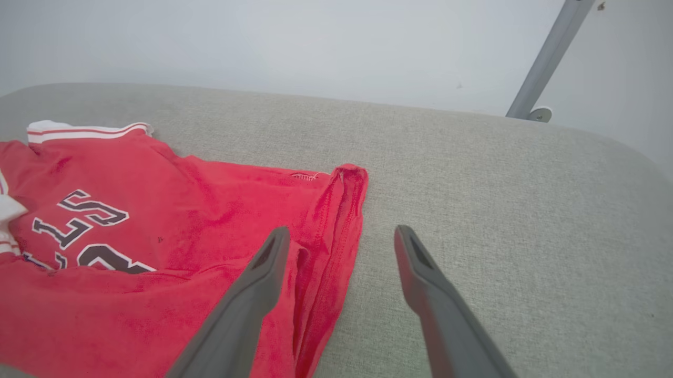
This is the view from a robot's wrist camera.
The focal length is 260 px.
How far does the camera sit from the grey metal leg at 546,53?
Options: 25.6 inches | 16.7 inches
16.7 inches

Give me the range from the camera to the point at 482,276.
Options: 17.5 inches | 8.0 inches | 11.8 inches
8.0 inches

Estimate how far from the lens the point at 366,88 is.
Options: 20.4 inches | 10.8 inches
20.4 inches

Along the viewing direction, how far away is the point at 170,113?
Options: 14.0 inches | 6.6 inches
14.0 inches

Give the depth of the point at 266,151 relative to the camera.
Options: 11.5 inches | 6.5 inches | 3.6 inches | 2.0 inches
11.5 inches

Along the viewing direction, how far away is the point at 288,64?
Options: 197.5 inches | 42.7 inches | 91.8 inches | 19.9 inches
19.9 inches

